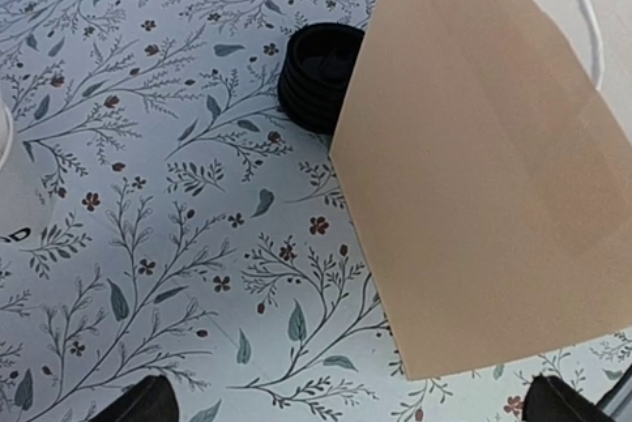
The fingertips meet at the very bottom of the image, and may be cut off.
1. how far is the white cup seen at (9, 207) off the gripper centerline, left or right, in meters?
0.245 left
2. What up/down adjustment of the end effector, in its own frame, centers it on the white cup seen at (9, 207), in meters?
0.040 down
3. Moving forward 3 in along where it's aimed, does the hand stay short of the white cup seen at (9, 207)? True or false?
true
